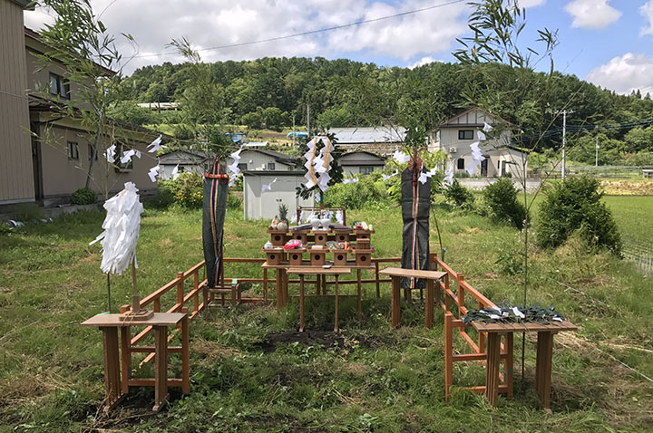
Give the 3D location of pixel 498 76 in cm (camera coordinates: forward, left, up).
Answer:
(436, -169, 138)

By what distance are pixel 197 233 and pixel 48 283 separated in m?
5.36

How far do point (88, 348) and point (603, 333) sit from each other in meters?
6.03

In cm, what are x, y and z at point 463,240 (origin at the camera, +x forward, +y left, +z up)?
(1192, -369, -65)

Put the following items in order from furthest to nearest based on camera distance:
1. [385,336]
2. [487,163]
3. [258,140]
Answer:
1. [258,140]
2. [487,163]
3. [385,336]

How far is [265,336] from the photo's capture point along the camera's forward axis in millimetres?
5438

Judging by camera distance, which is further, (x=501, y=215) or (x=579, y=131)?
(x=501, y=215)

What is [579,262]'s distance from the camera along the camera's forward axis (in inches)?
317

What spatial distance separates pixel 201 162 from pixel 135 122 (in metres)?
14.6

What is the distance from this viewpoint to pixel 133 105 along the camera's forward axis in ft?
18.1

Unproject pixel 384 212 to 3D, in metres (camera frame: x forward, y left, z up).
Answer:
(17.77, -2.30, 0.16)

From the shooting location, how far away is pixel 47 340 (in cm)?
507

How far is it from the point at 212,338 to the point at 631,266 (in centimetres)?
717

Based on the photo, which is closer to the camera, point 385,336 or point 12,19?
point 385,336

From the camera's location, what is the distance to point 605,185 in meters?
28.8

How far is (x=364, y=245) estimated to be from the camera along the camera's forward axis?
6.18m

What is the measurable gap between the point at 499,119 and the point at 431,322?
262cm

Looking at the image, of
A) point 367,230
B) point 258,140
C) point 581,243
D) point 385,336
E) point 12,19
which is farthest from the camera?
point 258,140

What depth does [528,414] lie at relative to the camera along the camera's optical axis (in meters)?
3.50

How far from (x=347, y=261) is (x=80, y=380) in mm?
3653

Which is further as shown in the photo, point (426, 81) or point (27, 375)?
point (426, 81)

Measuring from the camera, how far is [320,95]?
160 ft

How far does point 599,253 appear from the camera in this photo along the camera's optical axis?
8.48 meters
